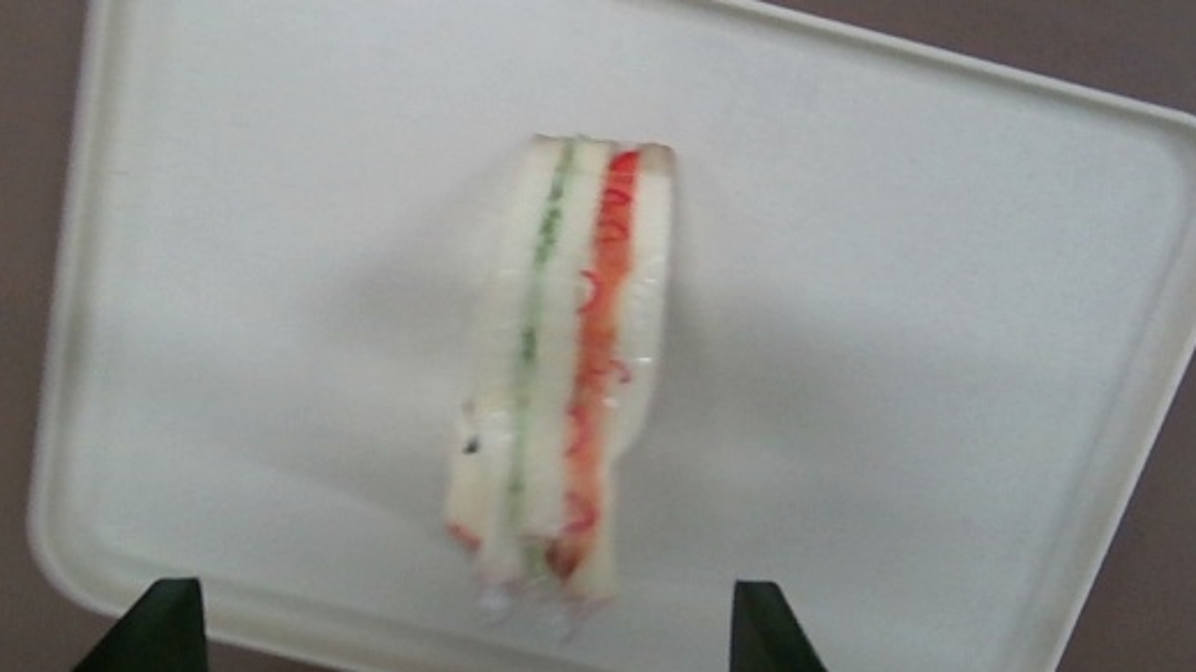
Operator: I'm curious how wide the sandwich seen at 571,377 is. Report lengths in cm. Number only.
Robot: 5.7
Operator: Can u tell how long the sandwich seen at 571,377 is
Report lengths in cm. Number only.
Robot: 15.1
